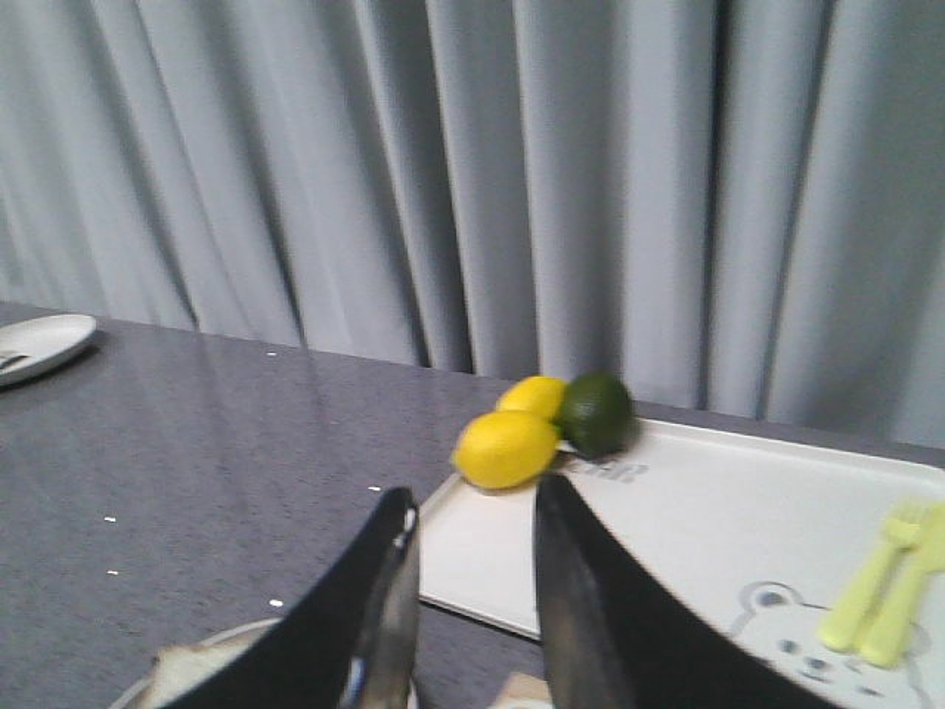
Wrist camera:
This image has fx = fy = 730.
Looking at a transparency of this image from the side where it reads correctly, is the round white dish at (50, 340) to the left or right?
left
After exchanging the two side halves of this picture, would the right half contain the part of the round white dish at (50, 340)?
yes
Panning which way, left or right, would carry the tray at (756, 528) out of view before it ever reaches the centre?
left
